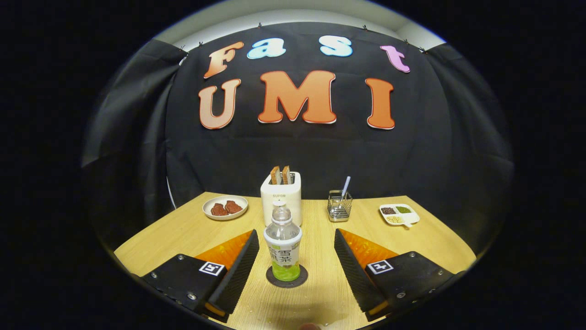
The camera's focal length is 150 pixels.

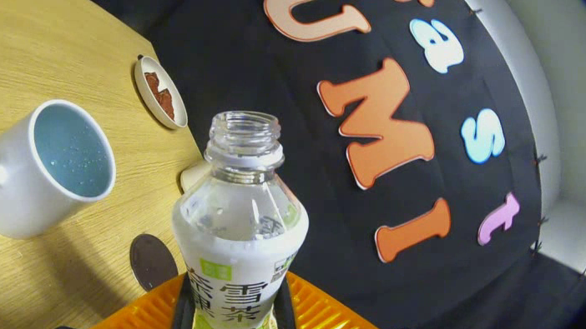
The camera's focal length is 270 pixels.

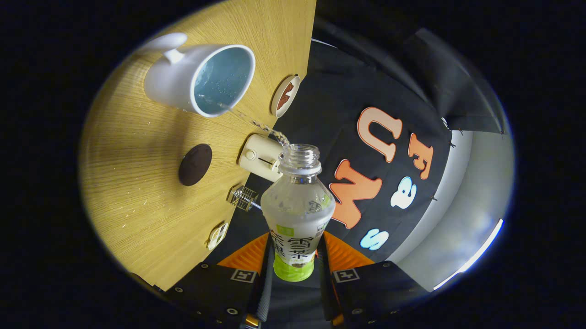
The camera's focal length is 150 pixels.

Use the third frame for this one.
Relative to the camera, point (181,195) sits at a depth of 0.239m.
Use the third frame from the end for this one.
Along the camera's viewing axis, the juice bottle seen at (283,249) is 0.182m out.
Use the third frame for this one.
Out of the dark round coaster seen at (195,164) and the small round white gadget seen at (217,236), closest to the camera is the dark round coaster.
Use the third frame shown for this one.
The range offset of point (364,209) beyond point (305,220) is 0.692m.
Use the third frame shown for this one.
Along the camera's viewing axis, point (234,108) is 0.303m out.
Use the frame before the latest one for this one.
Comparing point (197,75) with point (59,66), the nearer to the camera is point (59,66).
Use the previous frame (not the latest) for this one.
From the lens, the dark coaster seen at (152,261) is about 0.290m away.
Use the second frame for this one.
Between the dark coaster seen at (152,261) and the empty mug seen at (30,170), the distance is 0.250m.
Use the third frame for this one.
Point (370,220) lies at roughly 0.793m from the camera.
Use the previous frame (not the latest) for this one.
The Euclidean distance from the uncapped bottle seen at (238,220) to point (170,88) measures 0.668m.
